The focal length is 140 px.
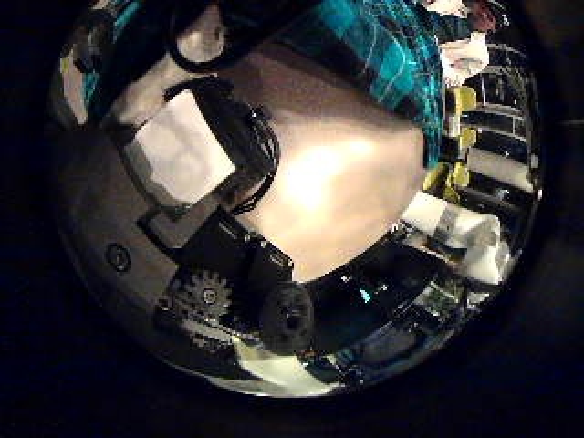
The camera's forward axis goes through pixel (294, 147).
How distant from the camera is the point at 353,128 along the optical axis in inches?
5.06

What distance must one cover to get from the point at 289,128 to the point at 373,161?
106 mm

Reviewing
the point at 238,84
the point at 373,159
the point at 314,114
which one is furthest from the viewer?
the point at 373,159

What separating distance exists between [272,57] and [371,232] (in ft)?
0.827

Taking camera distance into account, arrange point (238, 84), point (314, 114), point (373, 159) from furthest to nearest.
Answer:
point (373, 159) > point (314, 114) > point (238, 84)

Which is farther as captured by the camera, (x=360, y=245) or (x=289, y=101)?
(x=360, y=245)

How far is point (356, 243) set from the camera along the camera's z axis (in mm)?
164

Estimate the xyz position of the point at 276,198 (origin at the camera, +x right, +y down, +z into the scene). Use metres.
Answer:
(-0.015, 0.043, 0.113)

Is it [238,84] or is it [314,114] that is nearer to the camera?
[238,84]

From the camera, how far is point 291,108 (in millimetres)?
106

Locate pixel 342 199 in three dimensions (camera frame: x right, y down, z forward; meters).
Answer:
(0.051, 0.055, 0.137)

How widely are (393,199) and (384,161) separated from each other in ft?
0.261

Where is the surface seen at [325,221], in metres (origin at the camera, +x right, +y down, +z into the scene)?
(0.034, 0.079, 0.134)

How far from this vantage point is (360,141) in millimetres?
133

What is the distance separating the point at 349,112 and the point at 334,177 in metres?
0.065

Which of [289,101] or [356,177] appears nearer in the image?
[289,101]

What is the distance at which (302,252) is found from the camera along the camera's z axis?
0.132 meters

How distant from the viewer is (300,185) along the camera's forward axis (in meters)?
0.118

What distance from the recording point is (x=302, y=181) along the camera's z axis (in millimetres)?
118

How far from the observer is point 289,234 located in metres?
0.122

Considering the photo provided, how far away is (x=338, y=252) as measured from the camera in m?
0.154

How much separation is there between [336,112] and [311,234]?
4.98 inches

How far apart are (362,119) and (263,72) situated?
0.339 feet
